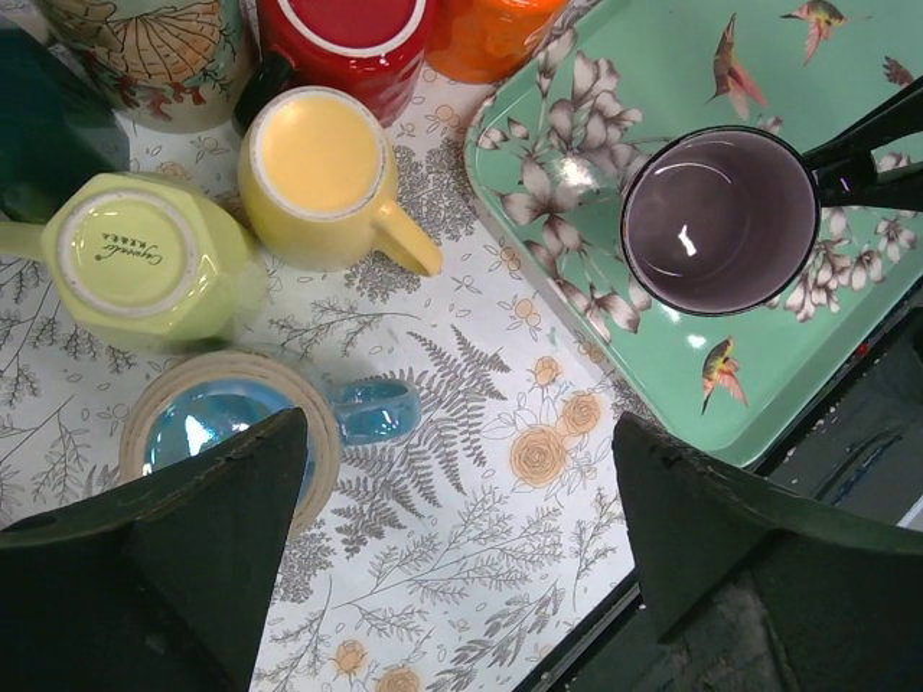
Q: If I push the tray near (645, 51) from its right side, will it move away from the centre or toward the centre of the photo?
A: toward the centre
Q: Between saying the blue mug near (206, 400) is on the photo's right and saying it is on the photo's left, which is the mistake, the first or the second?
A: the first
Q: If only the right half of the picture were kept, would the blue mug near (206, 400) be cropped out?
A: yes
